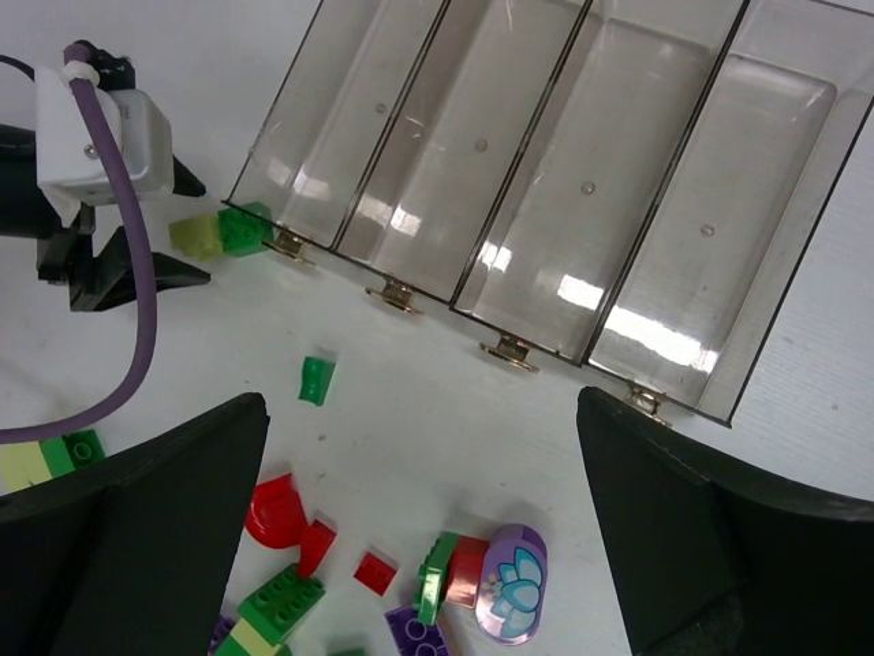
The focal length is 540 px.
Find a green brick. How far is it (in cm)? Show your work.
Position in the image: (287, 597)
Endpoints: (265, 584), (301, 618)
Span in the image = √((301 - 265)² + (618 - 584)²) = 50 px
Physical span ≈ 3.1 cm
Distance from the camera = focal length × physical span / span in the image = 540 × 3.1 / 50 = 33.5 cm
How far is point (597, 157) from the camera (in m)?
0.353
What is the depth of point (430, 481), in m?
0.362
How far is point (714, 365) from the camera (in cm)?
33.2
